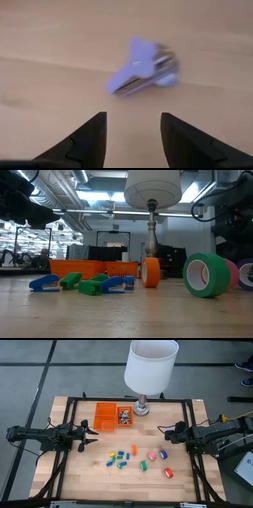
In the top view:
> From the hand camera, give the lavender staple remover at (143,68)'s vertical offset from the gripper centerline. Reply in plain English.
From the hand camera's perspective, the lavender staple remover at (143,68) is offset from the gripper centerline by 1.8 cm up.
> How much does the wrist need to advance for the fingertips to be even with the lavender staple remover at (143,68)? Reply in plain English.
The fingertips would come level with the lavender staple remover at (143,68) after a forward move of 4.5 cm.
